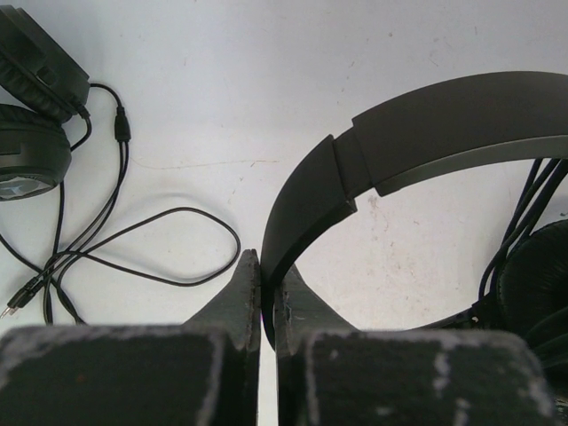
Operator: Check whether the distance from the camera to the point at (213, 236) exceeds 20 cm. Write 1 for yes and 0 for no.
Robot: 1
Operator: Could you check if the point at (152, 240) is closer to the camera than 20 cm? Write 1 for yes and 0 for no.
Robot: 0
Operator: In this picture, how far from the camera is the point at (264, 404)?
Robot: 9.9 cm.
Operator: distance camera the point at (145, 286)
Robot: 38.6 cm.
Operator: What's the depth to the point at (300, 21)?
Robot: 41.3 cm.
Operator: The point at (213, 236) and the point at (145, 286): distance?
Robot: 8.6 cm.
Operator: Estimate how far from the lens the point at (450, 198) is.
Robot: 43.7 cm.
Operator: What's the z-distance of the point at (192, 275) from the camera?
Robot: 39.3 cm.
